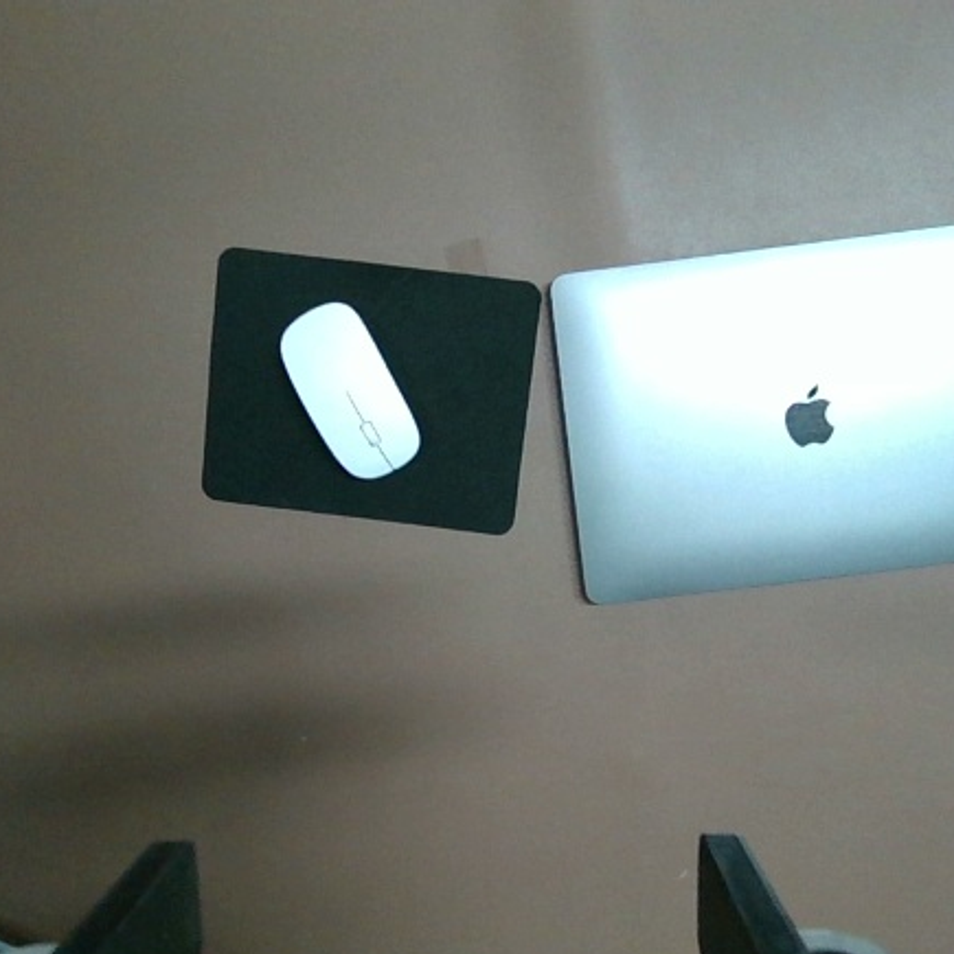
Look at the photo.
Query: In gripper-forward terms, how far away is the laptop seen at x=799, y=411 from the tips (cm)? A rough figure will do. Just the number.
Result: 38
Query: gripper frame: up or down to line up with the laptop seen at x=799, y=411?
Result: up
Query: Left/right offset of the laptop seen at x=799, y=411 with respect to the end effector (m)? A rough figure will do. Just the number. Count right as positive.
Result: 0.19
